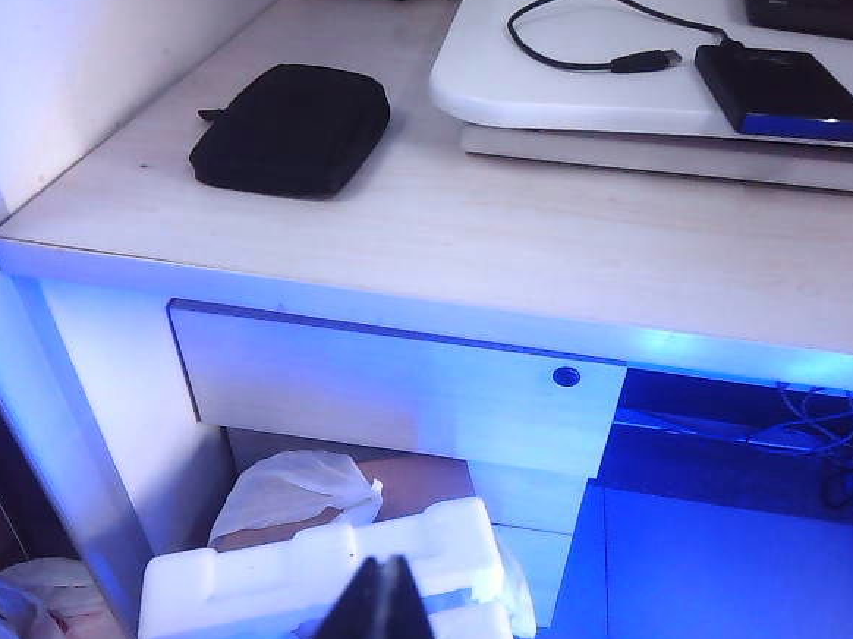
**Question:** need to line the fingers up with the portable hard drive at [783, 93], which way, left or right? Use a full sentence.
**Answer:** The side of the gripper that the portable hard drive at [783, 93] is on is the right.

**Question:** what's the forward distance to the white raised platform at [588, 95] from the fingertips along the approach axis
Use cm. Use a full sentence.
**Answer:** The remaining forward travel before the fingers are even with the white raised platform at [588, 95] is 37.6 cm.

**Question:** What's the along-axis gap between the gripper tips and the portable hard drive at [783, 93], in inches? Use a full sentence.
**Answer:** Ignoring sideways offset, the portable hard drive at [783, 93] is ahead of the fingertips along the approach axis by 14.2 in.

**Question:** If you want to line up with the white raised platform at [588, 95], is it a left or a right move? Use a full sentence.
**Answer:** Aligning the TCP with the white raised platform at [588, 95] requires a shift to the right.

